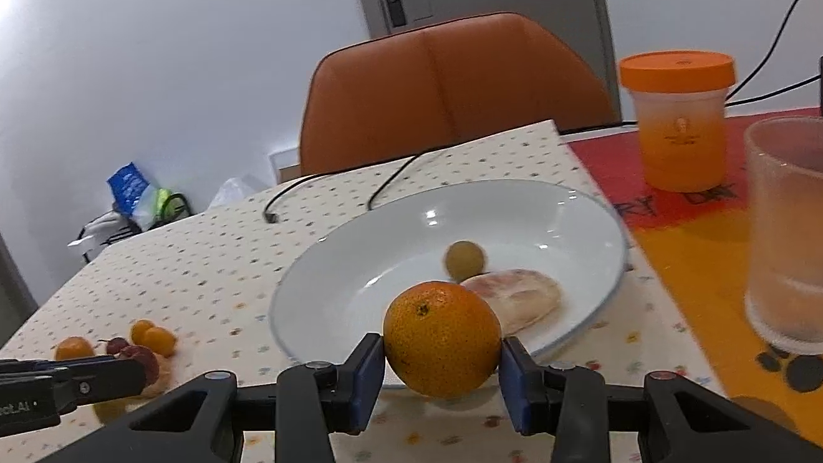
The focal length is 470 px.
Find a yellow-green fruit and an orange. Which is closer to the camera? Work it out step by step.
Yellow-green fruit: pixel (463, 258), depth: about 28.4 cm
Orange: pixel (439, 329), depth: about 12.8 cm
Comparison: 12.8 < 28.4
Answer: orange
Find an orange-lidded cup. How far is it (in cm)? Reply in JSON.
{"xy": [678, 90], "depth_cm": 30.4}
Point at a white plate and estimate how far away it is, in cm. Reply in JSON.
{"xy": [335, 295], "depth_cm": 29.3}
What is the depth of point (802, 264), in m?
0.157
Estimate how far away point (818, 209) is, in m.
0.140
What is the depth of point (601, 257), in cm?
24.4
